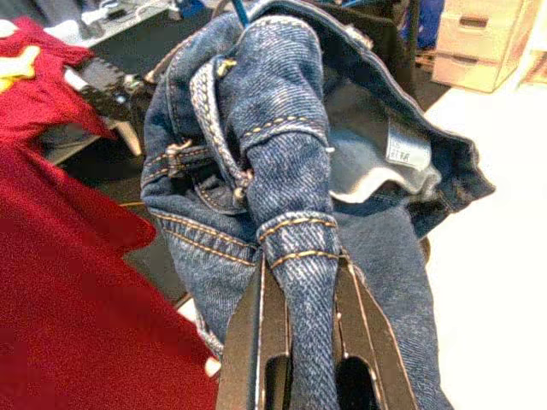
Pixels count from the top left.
From this vantage point, how far off is the denim @ column 291, row 153? (in meters)
I'd say 0.089 m.
how far away is the spot at pixel column 528, row 323 from the camera in this shot
(in meters)
Looks like 0.780 m.
Measure the denim @ column 291, row 153 to the spot at pixel column 504, row 355, straight line. (in meters)
Somewhere around 0.908 m.
Could you figure out which of the spot at pixel column 198, row 265 and the spot at pixel column 281, row 344 is farther away?
I think the spot at pixel column 198, row 265.
